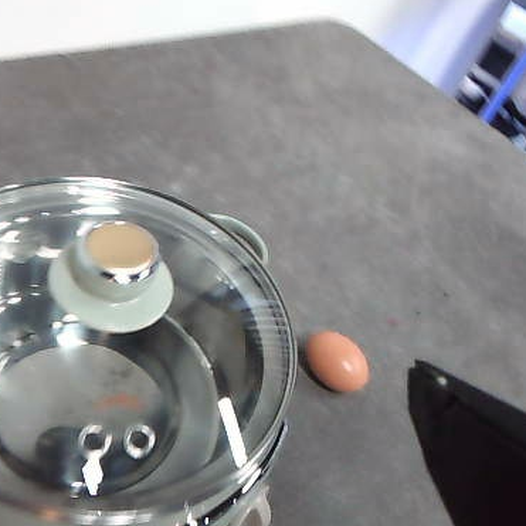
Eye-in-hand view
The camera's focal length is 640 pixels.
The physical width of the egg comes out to six centimetres.
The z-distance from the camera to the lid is thirty-four centimetres.
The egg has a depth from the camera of fifty-four centimetres.
